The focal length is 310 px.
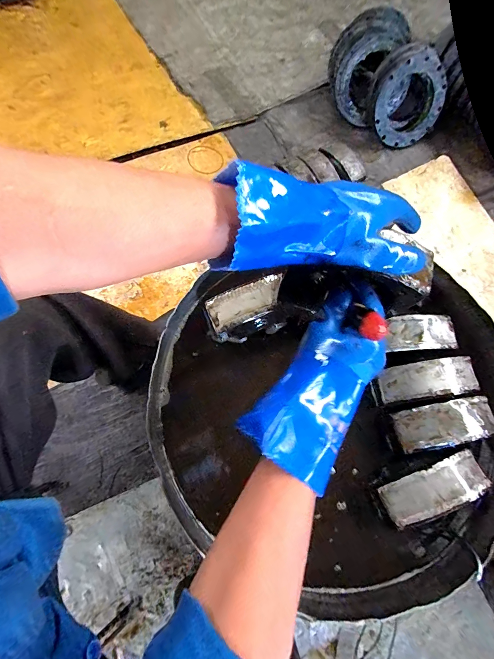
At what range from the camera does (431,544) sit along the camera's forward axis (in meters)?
0.508

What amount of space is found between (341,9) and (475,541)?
5.933 feet

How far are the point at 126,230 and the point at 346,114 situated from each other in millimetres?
1219

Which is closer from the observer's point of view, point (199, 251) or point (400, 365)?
point (199, 251)

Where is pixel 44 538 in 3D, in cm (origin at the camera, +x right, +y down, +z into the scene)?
(-23.3, 24.0, 35.7)

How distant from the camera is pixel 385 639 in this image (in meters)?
0.728

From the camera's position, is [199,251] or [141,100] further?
[141,100]

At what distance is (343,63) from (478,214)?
2.213 ft

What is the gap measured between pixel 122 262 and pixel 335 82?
124.0 centimetres

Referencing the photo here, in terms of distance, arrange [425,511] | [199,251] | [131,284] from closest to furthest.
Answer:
1. [199,251]
2. [425,511]
3. [131,284]

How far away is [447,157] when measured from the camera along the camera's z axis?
1.079m

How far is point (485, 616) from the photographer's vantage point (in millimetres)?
725

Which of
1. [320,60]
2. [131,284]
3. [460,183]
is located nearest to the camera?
[131,284]

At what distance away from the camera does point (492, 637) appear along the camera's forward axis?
0.711m

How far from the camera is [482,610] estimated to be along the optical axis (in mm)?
731

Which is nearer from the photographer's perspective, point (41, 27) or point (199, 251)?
point (199, 251)

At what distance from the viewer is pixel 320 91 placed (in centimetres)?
113.9

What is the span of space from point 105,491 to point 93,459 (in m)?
0.085

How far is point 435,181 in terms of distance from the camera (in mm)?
1055

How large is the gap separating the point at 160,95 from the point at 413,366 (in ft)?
4.165

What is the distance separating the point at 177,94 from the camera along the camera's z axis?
1.141m

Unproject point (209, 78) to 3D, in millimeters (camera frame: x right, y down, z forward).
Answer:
(-139, -932, 1155)

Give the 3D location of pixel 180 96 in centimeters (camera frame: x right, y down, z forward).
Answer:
(-24.4, -85.1, 113.6)
